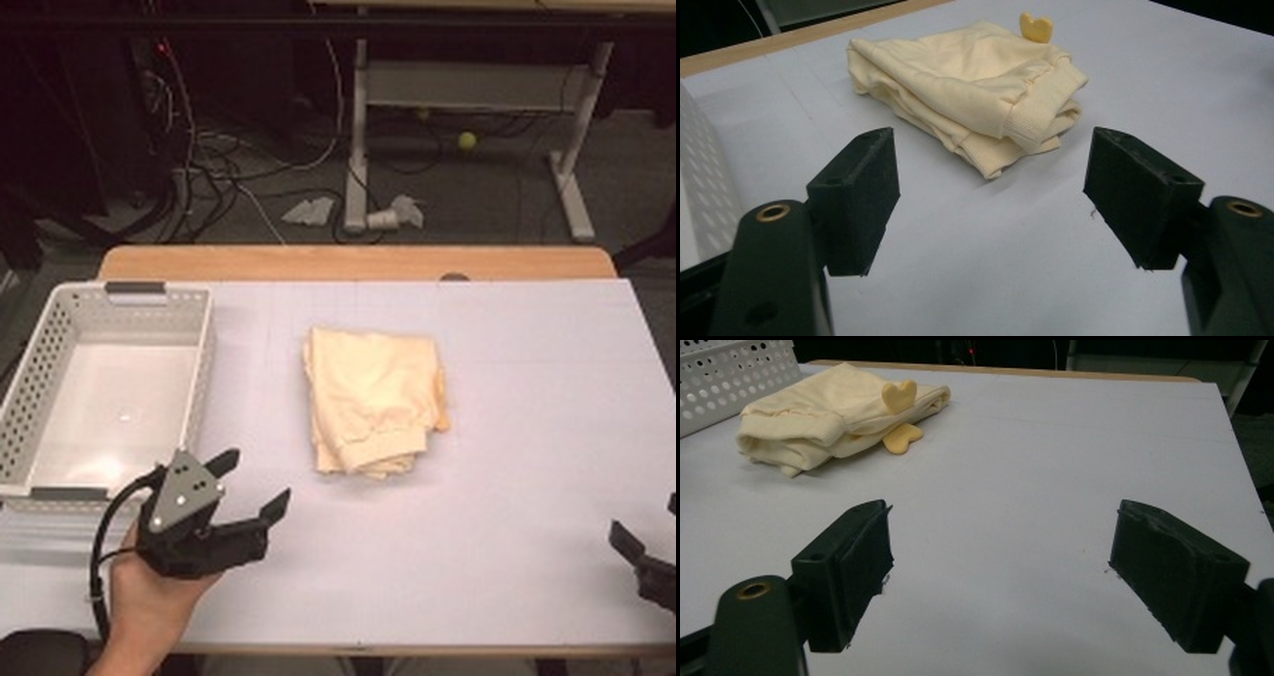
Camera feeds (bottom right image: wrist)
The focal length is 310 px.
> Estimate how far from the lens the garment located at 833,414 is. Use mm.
Looks like 266 millimetres.
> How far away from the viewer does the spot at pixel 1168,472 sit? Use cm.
24 centimetres or so.
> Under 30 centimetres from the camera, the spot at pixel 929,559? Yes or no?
Yes.
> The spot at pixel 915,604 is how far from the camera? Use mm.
Looks like 170 millimetres.
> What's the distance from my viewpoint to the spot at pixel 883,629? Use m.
Maybe 0.16 metres.
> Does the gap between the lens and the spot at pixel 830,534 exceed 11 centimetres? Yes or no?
No.
